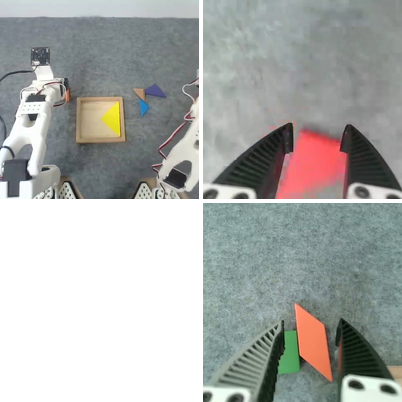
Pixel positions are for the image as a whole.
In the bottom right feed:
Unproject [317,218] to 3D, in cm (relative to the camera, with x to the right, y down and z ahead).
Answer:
(1.7, -9.5, 21.3)

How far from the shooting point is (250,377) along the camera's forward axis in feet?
0.263

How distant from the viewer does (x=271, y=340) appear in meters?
0.108

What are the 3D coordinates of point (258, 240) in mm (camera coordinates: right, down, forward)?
(-47, -67, 202)

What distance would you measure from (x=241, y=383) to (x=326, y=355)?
94 mm

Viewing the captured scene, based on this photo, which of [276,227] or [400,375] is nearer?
[400,375]

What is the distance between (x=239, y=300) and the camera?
18.3 cm

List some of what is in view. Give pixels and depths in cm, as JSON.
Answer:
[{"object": "orange parallelogram", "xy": [312, 341], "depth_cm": 16.3}]

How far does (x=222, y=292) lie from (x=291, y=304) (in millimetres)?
68

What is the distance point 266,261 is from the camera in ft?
0.642

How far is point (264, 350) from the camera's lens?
0.096 metres

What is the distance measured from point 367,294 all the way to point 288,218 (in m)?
0.121

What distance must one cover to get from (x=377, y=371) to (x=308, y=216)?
184 mm

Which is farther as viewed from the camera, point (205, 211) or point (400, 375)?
point (205, 211)

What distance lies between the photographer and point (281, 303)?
184mm

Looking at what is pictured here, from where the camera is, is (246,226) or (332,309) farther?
(246,226)

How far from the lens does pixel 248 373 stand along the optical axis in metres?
0.082

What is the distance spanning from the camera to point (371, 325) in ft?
0.594
